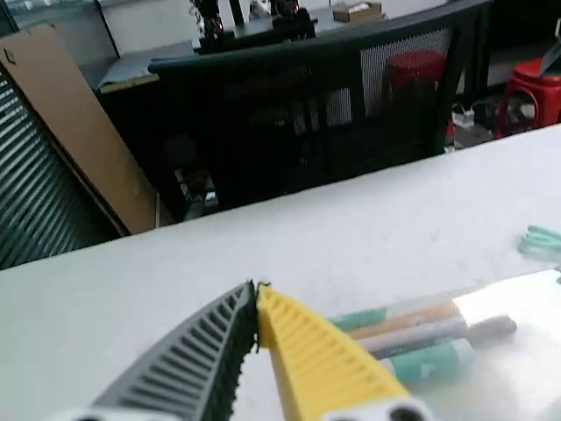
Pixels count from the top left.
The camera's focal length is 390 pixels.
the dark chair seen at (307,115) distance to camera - 612mm
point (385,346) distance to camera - 313mm
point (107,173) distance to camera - 1108mm
